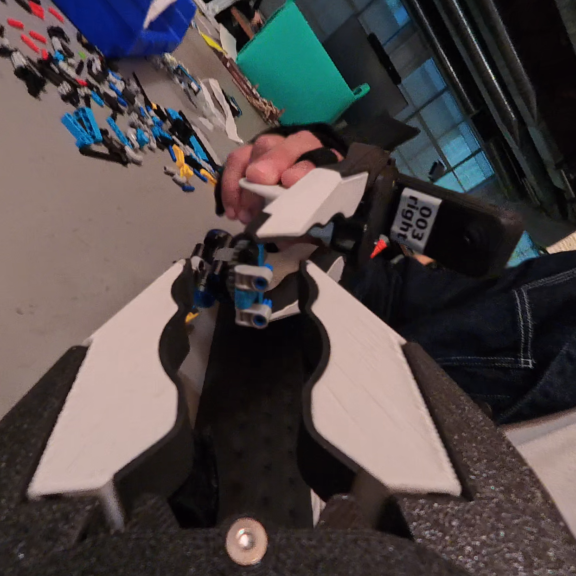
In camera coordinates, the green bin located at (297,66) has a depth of 52.0 inches.
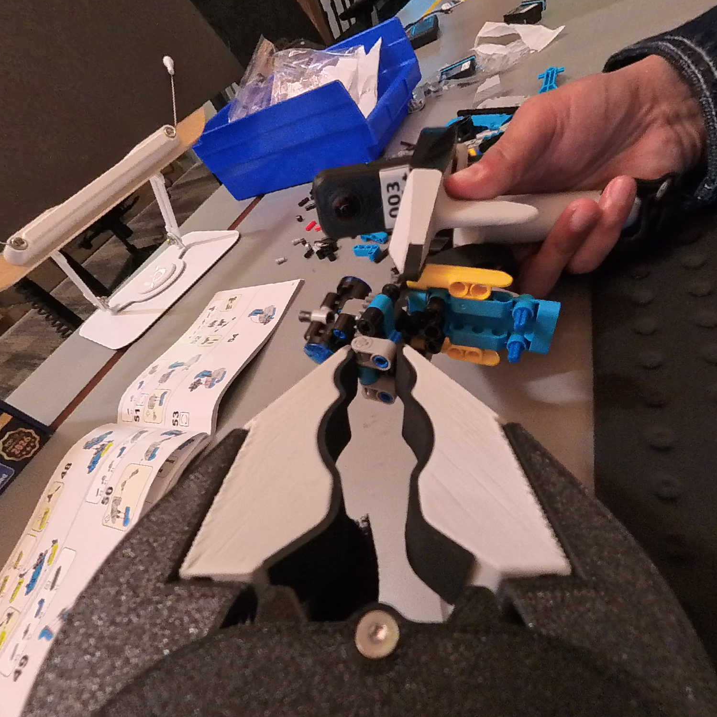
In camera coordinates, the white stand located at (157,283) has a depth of 21.3 inches.
